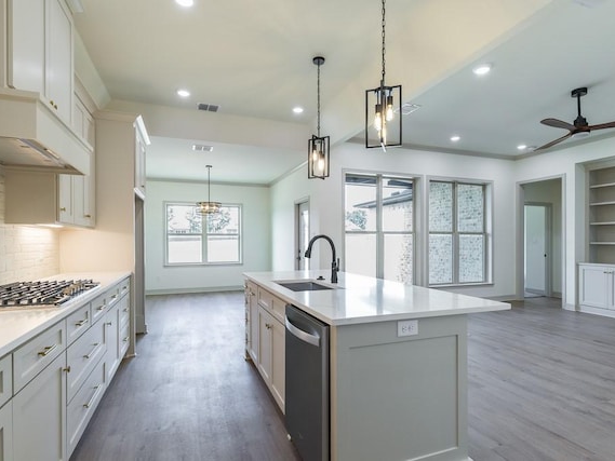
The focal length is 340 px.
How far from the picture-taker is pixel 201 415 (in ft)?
8.31

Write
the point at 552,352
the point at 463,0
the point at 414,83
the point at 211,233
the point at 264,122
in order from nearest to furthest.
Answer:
1. the point at 463,0
2. the point at 414,83
3. the point at 552,352
4. the point at 264,122
5. the point at 211,233

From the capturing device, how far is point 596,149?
228 inches

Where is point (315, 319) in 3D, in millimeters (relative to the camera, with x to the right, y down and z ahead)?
(41, 472, 1831)

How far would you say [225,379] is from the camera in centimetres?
317

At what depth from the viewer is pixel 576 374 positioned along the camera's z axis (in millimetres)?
3201

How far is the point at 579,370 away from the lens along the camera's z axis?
3.28m

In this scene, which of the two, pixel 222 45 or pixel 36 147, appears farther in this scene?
pixel 222 45

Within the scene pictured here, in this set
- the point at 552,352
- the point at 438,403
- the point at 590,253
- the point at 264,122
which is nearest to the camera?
the point at 438,403

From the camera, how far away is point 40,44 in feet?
6.60

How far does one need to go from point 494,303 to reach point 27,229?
12.0ft

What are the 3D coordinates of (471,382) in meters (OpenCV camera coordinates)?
(1.45, 1.35, 3.03)

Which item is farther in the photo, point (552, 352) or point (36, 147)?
point (552, 352)

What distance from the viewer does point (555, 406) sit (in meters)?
2.59

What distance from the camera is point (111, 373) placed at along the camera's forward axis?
2.94 metres

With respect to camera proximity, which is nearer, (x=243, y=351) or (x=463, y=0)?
(x=463, y=0)

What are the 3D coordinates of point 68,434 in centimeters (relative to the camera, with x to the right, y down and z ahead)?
(-129, 111, 186)

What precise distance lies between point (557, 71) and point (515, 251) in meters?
4.37

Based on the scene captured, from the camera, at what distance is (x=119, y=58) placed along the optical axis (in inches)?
137

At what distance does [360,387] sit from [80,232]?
3456 mm

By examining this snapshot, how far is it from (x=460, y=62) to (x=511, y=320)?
14.1 ft

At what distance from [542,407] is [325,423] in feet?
6.38

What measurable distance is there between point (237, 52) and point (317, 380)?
3.10 m
